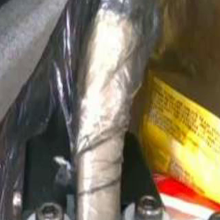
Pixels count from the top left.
range to the dark bag at (x=109, y=6) (centimeters) = 10.3
point (x=109, y=74) z-depth (centimeters) = 10.1
3D distance between the dark bag at (x=109, y=6) and point (x=133, y=179) (centimeters) = 4.2
distance between point (x=53, y=178) and point (x=59, y=53) (centimeters) = 3.7
point (x=64, y=165) / point (x=109, y=74) distance (centimeters) = 2.9
